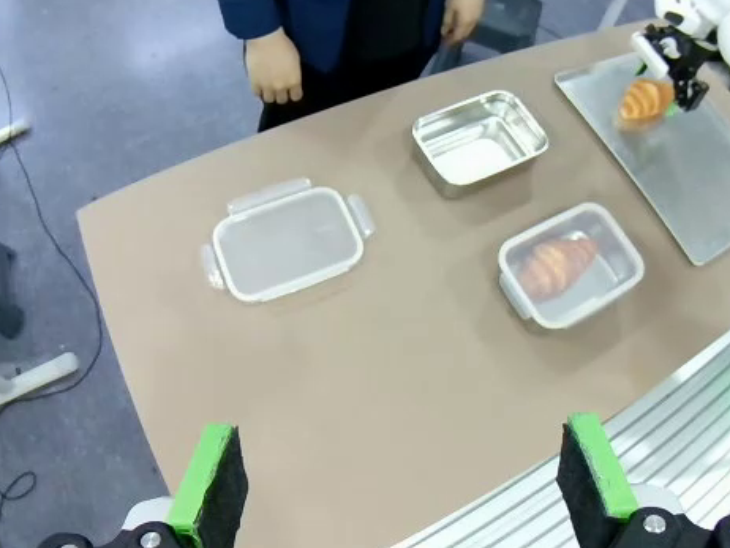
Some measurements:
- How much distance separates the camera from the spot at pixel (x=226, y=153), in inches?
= 32.6
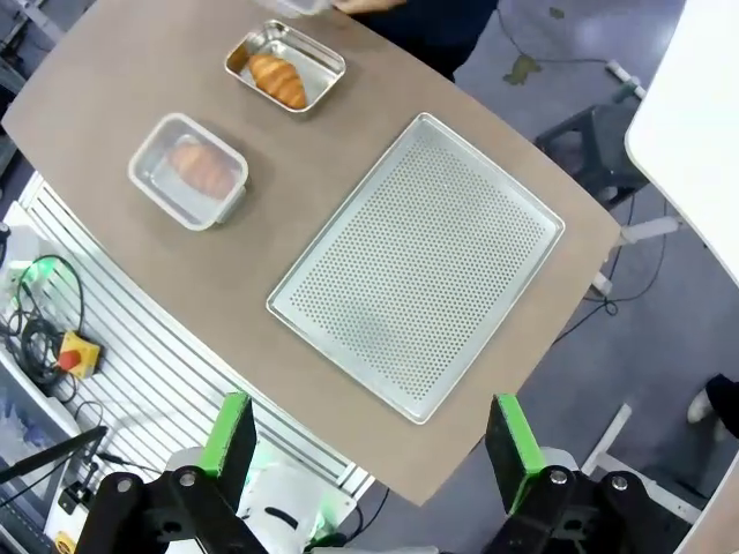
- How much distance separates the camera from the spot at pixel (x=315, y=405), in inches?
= 24.6
